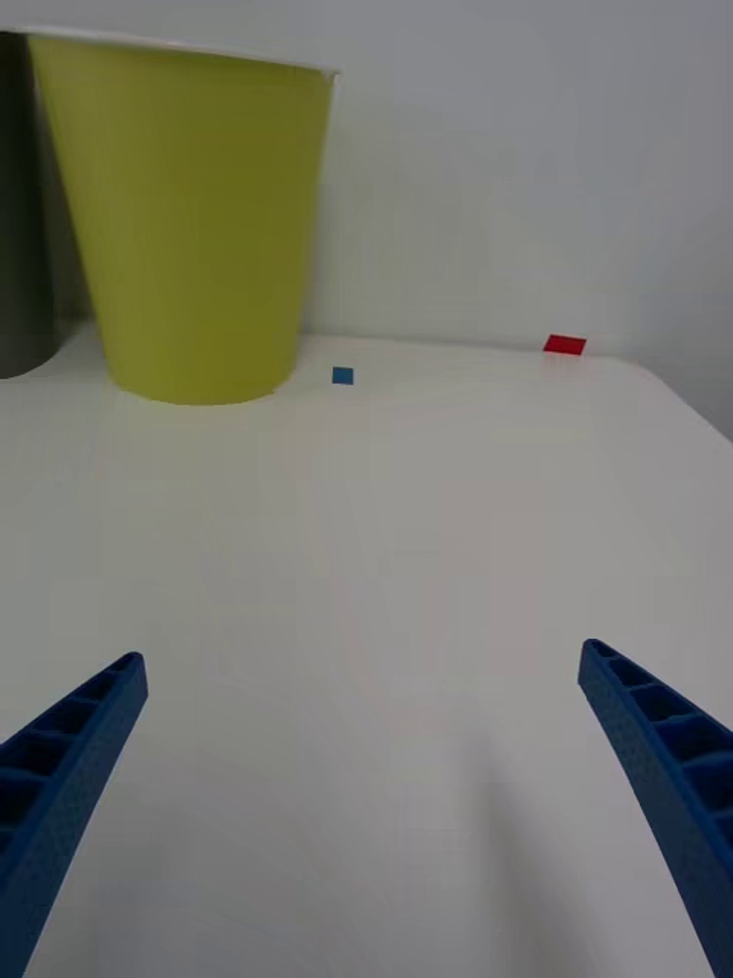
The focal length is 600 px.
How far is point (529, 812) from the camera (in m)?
0.217
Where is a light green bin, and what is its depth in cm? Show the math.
Location: (191, 229)
Endpoints: (137, 393), (182, 53)
Apparent span = sqrt((182 - 137)**2 + (393 - 53)**2) = 343 px
True span ~ 22.9 cm
Depth = focal length * true span / apparent span = 600 * 22.9 / 343 = 40.1 cm
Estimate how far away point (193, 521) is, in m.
0.343
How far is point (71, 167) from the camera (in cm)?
38.2
